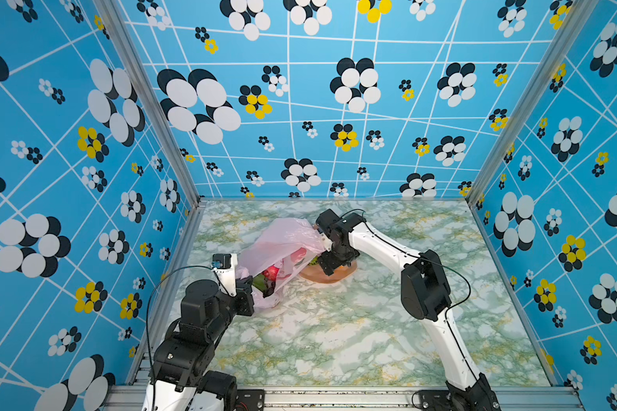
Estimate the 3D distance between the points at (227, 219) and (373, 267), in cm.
60.1
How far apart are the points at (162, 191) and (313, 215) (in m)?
0.564
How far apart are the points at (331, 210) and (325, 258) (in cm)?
15.3
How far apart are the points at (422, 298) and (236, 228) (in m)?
0.774
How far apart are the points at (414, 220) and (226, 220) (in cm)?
75.4
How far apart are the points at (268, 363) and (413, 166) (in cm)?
87.6
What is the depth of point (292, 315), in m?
0.913
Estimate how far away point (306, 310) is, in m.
0.922
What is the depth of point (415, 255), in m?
0.615
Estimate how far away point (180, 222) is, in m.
1.163
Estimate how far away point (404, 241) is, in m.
1.100
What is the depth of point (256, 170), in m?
1.163
